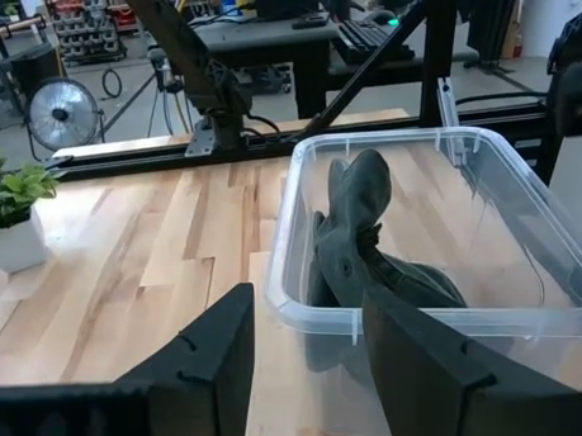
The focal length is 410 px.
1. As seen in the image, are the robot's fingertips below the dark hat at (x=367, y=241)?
yes
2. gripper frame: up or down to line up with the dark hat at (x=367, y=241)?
down
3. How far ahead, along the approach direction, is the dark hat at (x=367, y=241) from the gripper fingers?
157 mm
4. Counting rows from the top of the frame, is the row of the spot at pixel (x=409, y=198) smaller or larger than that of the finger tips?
smaller
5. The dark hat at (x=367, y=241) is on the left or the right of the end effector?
right
